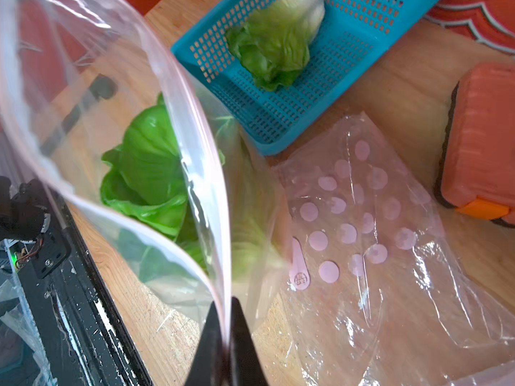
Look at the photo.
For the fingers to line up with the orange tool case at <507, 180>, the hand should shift 0.321 m right.
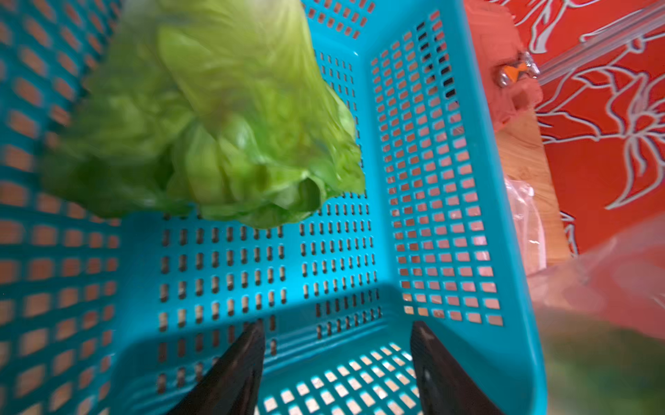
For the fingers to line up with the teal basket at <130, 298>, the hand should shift 0.112 m left.
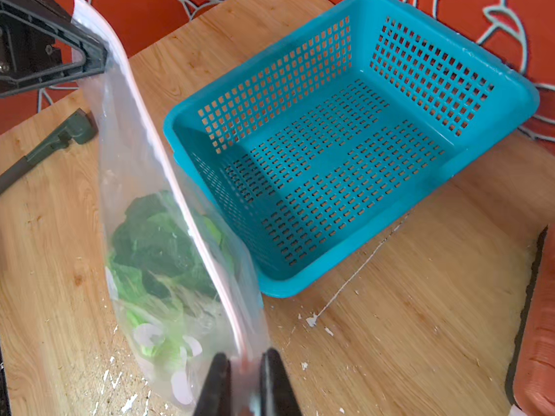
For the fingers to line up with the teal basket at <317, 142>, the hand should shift 0.100 m right.
